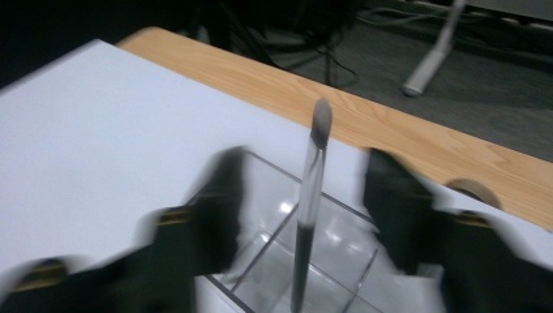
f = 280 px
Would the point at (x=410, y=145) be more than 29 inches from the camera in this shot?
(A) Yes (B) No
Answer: B
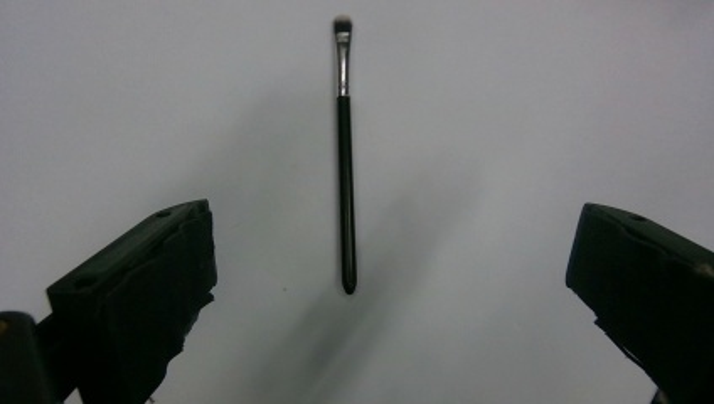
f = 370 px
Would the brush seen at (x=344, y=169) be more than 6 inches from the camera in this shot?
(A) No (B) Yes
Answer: B
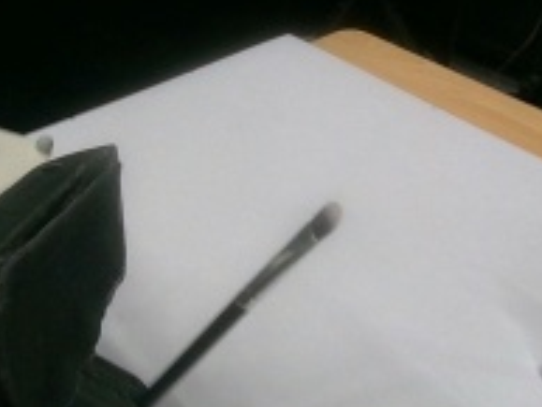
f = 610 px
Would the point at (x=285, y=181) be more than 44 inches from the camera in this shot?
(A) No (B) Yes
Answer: A
